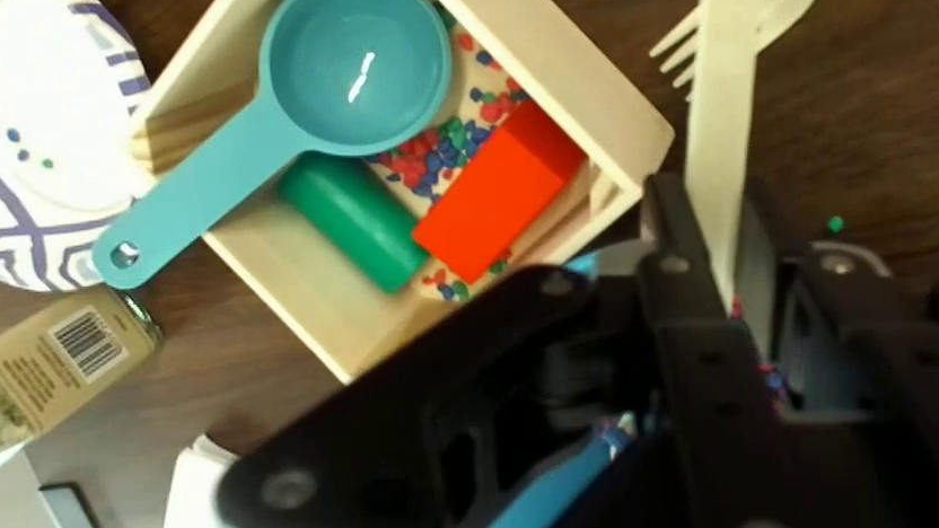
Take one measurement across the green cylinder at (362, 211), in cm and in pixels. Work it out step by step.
Actual span ~ 2.8 cm
Edge pixels: (332, 243), (385, 188)
Span in pixels = sqrt((385 - 332)**2 + (243 - 188)**2) = 76 px
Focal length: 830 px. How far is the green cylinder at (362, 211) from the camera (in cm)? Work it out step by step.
Depth = focal length * actual span / span in pixels = 830 * 2.8 / 76 = 30.6 cm
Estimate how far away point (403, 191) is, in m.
0.322
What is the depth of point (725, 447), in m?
0.081
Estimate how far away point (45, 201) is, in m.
0.366
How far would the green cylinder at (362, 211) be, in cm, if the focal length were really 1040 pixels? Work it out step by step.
Depth = focal length * actual span / span in pixels = 1040 * 2.8 / 76 = 38.3 cm
